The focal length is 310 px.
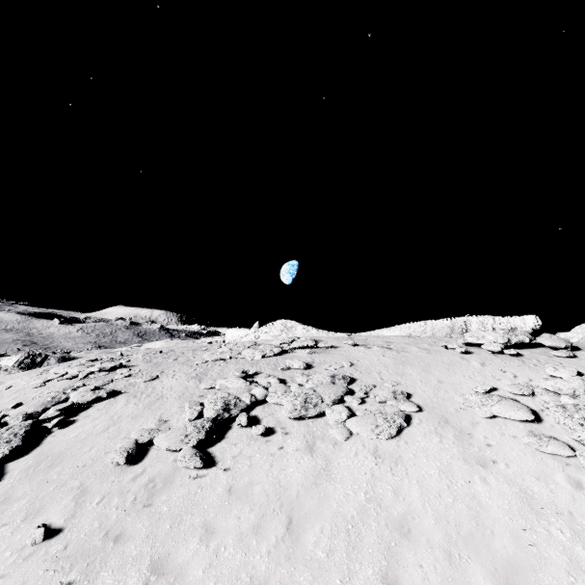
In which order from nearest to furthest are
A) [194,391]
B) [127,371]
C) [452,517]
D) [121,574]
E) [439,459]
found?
[121,574], [452,517], [439,459], [194,391], [127,371]

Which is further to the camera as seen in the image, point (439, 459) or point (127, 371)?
point (127, 371)

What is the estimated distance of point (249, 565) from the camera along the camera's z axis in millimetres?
6552

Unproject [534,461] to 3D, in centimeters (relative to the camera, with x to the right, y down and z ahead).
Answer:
(668, 472, 866)

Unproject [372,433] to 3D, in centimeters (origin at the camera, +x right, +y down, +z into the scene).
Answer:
(260, 465, 1014)

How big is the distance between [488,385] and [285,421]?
795 cm

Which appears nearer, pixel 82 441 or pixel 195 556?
pixel 195 556

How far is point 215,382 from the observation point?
1492cm

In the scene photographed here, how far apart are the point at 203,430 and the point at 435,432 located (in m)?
7.73

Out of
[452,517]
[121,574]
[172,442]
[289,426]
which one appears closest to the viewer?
[121,574]

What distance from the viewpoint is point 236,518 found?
767 cm

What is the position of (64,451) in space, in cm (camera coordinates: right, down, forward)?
(-790, 557, 1065)

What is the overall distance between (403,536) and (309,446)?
358 cm

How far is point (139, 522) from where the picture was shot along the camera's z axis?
7.64 meters

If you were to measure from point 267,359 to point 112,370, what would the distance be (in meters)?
10.9

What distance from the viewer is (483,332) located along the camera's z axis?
1697 centimetres

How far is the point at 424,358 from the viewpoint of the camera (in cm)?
1550

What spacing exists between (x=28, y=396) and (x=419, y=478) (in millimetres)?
20384

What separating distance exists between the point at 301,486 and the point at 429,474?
11.5ft

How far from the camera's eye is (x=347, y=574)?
6.27 metres

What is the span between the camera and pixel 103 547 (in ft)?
23.2

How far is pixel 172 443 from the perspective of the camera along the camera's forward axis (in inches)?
399
